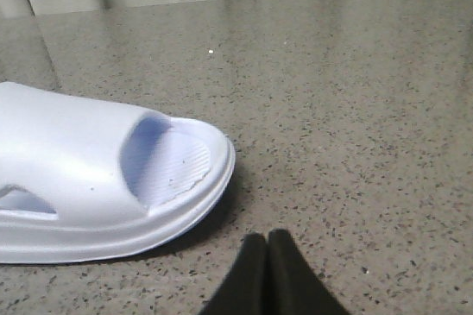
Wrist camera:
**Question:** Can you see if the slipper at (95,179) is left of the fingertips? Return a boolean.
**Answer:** True

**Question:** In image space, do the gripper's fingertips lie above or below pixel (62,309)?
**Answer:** Above

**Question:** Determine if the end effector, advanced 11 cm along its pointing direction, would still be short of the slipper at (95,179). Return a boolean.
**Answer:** False

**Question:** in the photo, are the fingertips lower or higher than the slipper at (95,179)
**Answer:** Lower

